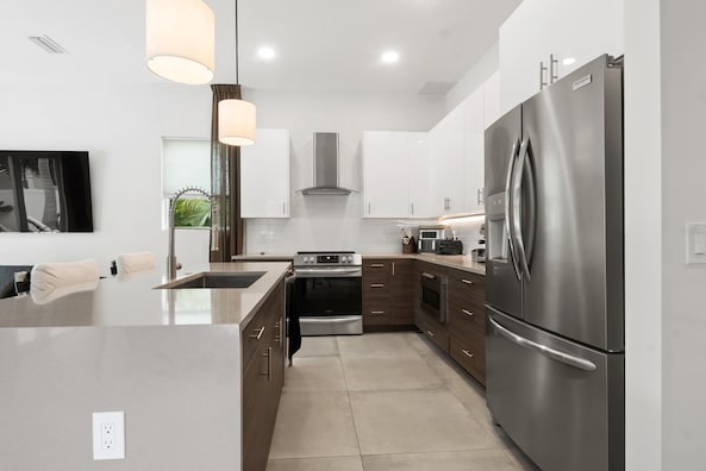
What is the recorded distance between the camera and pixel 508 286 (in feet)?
6.34

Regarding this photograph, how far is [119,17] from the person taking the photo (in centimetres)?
311

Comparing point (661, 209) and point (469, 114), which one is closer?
point (661, 209)

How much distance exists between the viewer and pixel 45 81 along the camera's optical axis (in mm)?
4334

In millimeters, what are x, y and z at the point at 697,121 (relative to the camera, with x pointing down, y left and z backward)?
(-346, -1042, -1150)

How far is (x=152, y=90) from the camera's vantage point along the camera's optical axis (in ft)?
14.9

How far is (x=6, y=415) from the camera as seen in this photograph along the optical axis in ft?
2.95

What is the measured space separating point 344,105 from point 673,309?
4.33m

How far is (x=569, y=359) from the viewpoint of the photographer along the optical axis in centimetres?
149

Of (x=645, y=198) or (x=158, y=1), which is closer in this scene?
(x=645, y=198)

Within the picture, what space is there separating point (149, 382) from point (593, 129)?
1.68m

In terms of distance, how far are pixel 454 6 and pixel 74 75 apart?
4.28 m

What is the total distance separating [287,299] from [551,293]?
1.89m

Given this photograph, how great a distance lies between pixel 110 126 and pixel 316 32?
296 cm

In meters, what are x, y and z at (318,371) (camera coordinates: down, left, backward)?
(1.12, 0.29, -3.04)

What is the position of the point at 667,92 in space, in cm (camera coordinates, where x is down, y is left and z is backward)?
(-44, -95, -115)

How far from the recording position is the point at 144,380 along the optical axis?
3.05 feet

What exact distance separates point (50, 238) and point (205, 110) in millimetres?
2480

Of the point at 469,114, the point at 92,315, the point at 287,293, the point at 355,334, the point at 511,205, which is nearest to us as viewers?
the point at 92,315

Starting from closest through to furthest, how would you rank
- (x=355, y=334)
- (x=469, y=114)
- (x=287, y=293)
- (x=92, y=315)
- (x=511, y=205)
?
(x=92, y=315)
(x=511, y=205)
(x=287, y=293)
(x=469, y=114)
(x=355, y=334)

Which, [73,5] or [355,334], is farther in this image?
[355,334]

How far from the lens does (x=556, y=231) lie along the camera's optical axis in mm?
1565

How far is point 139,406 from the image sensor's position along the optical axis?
0.93m
